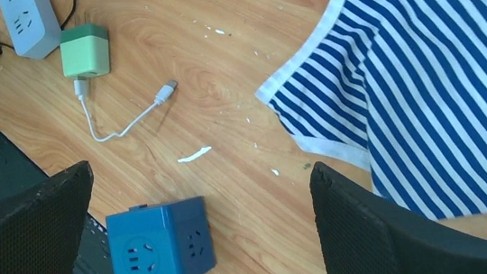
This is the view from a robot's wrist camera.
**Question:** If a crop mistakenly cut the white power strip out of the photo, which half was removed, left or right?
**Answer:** Left

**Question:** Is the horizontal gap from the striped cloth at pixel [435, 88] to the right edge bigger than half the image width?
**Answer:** No

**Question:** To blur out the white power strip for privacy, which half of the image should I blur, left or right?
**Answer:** Left

